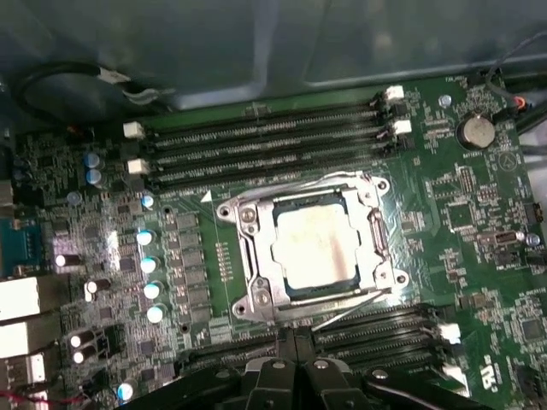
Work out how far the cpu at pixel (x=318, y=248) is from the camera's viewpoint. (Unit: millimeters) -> 190 mm
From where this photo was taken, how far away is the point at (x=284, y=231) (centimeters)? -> 19.1 cm
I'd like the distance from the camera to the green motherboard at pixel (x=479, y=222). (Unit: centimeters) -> 20.7 cm
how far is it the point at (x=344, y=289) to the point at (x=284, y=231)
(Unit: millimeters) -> 47 mm
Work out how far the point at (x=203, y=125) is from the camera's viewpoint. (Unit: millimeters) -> 197 mm
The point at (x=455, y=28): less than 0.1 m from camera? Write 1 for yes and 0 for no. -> 0
